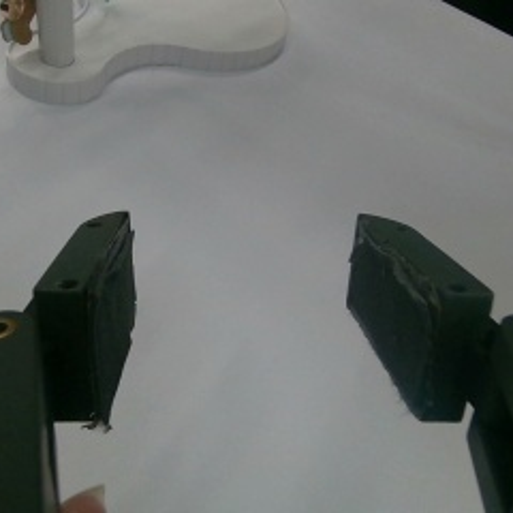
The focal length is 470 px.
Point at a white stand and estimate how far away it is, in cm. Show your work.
Location: (199, 35)
Opposite edges: (9, 52), (278, 52)
Size in the image = 278 − 9 = 269 px
True size ≈ 19.3 cm
Distance from the camera = focal length × true size ÷ size in the image = 470 × 19.3 ÷ 269 = 33.7 cm
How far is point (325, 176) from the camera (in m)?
0.29
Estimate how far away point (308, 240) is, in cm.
25.7
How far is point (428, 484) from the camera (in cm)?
19.1
